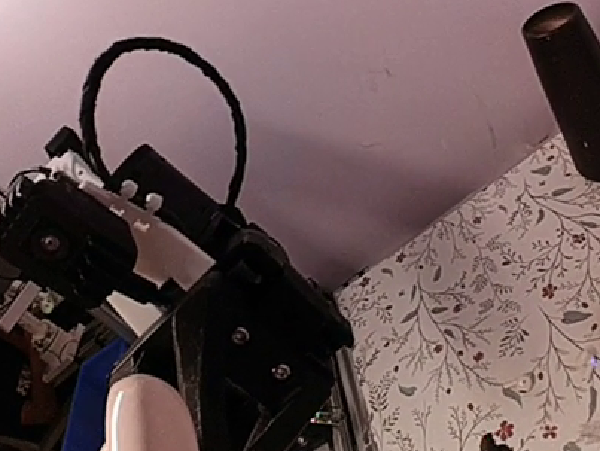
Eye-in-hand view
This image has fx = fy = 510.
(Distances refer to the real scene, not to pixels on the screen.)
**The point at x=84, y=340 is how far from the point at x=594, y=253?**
131.9 cm.

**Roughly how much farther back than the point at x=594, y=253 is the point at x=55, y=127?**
18.3 cm.

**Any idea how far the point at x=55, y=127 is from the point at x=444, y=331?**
59.1 cm.

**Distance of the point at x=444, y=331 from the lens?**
56.5 cm.

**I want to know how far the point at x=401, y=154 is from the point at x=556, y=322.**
35.7 cm.

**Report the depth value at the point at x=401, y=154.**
73.5 cm.

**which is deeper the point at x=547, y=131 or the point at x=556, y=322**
The point at x=547, y=131.

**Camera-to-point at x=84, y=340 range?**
135.7 cm.

